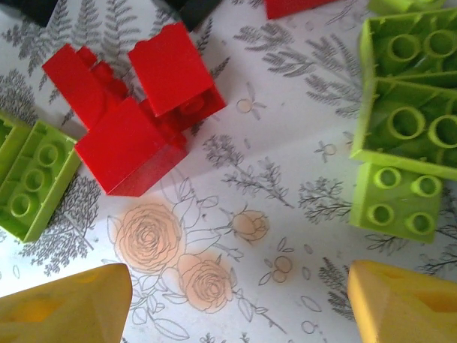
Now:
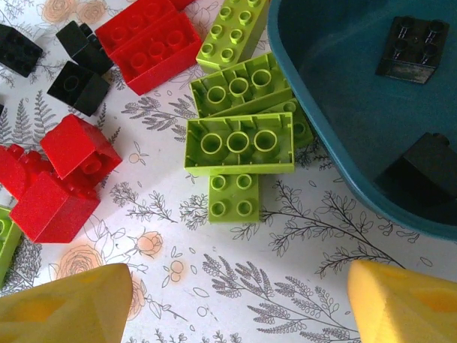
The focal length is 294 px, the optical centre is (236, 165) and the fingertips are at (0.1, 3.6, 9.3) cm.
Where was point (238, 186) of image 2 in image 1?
[417, 191]
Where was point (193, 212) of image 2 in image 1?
[319, 199]
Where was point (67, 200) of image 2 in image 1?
[161, 147]
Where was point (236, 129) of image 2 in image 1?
[447, 111]
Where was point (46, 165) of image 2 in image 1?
[120, 86]
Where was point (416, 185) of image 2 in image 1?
out of view
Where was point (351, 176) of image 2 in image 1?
out of view
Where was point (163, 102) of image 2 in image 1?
[298, 37]
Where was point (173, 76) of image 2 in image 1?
[321, 4]
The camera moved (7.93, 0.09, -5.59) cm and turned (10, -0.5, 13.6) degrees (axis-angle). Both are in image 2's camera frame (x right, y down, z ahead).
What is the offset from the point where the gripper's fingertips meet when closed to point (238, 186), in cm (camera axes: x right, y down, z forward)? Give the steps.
Same point in image 1: (417, 191)
Lens distortion: small
Without the rotation = (417, 191) rotated by (-10, 0.5, -13.6) degrees = (431, 198)
Shift in x = 431 - 238 = 193 px
Pixels from centre = 431 - 236 = 195 px
Depth = (focal length * move right - pixels from centre * move ahead) / shift = (294 * 7.93 - 195 * (-5.59)) / 193 = (2331.42 - (-1090.05)) / 193 = 3421.47 / 193 = 17.7 cm
Right of the camera = (x - centre x) * depth / focal length = (238 - 236) * 17.7 / 294 = 0.1 cm
Down from the camera = (y - centre y) * depth / focal length = (186 - 165) * 17.7 / 294 = 1.3 cm
Offset = (right, down, depth) - fingertips = (0.1, 1.3, 17.7) - (0.1, 3.6, 9.3) = (0.0, -2.3, 8.4) cm
Would the fingertips close on that exact spot? no
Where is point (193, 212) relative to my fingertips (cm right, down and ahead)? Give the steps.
Same point in image 1: (319, 199)
Lens distortion: small
Without the rotation = (319, 199) rotated by (-10, 0.5, -13.6) degrees = (336, 230)
Shift in x = 336 - 193 = 143 px
Pixels from centre = 336 - 236 = 100 px
Depth = (focal length * move right - pixels from centre * move ahead) / shift = (294 * 7.93 - 100 * (-5.59)) / 143 = (2331.42 - (-559)) / 143 = 2890.42 / 143 = 20.2 cm
Right of the camera = (x - centre x) * depth / focal length = (193 - 236) * 20.2 / 294 = -3.0 cm
Down from the camera = (y - centre y) * depth / focal length = (212 - 165) * 20.2 / 294 = 3.2 cm
Offset = (right, down, depth) - fingertips = (-3.0, 3.2, 20.2) - (0.1, 3.6, 9.3) = (-3.1, -0.4, 10.9) cm
Would the fingertips close on that exact spot? no
